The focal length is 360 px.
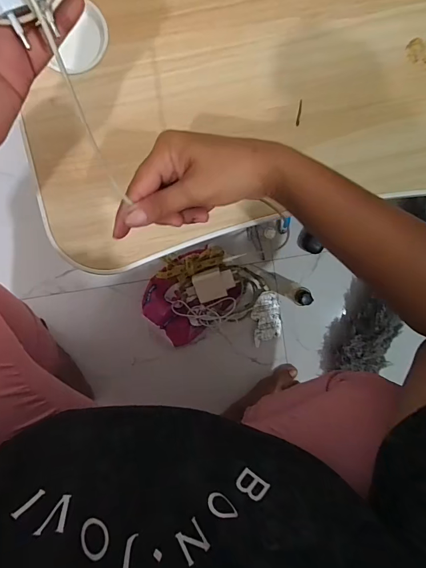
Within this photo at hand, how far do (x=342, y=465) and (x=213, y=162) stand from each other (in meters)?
0.264

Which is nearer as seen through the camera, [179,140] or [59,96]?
[179,140]

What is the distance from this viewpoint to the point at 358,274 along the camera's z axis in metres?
0.318

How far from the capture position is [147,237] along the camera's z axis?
397 millimetres

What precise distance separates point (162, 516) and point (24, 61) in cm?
30.8

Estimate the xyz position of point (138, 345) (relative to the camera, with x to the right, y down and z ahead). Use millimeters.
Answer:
(-137, 113, 661)

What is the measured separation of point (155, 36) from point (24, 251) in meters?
0.421

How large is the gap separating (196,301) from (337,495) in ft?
1.401

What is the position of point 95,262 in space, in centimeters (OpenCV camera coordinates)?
(-12.9, -2.4, 39.6)

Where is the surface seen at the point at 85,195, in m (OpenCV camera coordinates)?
(-0.138, -0.095, 0.389)

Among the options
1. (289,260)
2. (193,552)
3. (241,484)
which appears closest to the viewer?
(193,552)

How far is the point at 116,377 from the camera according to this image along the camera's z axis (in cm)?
66.6

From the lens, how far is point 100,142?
382 mm

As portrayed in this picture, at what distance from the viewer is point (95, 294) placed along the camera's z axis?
2.126 feet

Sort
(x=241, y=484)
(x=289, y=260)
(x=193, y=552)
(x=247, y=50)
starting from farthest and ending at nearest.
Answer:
(x=289, y=260), (x=247, y=50), (x=241, y=484), (x=193, y=552)

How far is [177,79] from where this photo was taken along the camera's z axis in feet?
1.242

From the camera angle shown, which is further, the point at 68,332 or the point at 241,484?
the point at 68,332

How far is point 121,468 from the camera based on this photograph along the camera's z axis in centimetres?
26.0

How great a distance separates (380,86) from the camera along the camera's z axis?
383 mm

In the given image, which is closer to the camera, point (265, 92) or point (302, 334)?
point (265, 92)

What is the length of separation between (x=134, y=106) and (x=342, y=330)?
0.486 m

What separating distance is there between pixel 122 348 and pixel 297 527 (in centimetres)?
48.0

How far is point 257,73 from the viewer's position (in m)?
0.377
